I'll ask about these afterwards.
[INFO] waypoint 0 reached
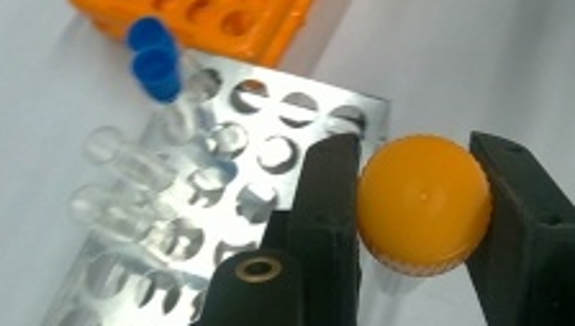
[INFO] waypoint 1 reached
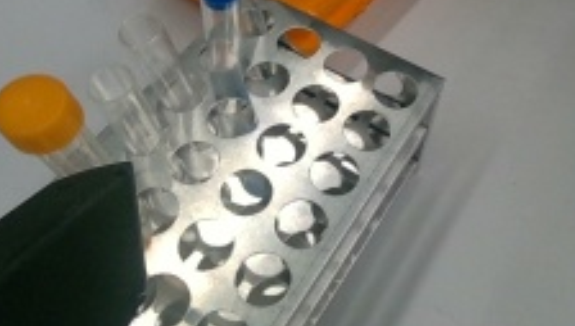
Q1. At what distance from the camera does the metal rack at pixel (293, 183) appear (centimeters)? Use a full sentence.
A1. The range from the camera to the metal rack at pixel (293, 183) is 20.6 cm.

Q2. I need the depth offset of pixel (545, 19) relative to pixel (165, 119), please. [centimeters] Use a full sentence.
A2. The depth of pixel (545, 19) exceeds that of pixel (165, 119) by 11.5 cm.

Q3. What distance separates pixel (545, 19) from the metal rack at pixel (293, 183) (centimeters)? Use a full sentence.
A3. Measured in 3D, the distance from pixel (545, 19) to the metal rack at pixel (293, 183) is 23.3 cm.

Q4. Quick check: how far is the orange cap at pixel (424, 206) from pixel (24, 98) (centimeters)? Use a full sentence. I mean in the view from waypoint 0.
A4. The direct distance between the orange cap at pixel (424, 206) and pixel (24, 98) works out to 34.1 cm.

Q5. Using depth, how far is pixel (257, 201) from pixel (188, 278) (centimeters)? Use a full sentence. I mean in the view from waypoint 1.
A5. The real-world distance between pixel (257, 201) and pixel (188, 278) is approximately 3.5 cm.

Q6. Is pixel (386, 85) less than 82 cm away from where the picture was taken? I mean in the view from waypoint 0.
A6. Yes

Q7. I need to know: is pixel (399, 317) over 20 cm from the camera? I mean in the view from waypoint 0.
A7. Yes

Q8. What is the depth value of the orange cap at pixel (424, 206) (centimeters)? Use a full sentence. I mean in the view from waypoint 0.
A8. The orange cap at pixel (424, 206) lies at roughly 8.1 cm from the camera.

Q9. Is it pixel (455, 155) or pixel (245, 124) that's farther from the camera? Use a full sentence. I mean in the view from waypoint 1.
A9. Between pixel (455, 155) and pixel (245, 124), the greater distance from the camera belongs to pixel (455, 155).

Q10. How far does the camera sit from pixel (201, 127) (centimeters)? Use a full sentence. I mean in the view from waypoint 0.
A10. Looking through the camera, pixel (201, 127) is about 25.6 cm away.

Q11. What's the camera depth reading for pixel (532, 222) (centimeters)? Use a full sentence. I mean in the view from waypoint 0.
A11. Seen from the camera, pixel (532, 222) lies at a depth of 7.1 cm.

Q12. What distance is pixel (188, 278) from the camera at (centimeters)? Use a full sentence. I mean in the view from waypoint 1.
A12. Relative to the camera, pixel (188, 278) sits at a depth of 19.1 cm.

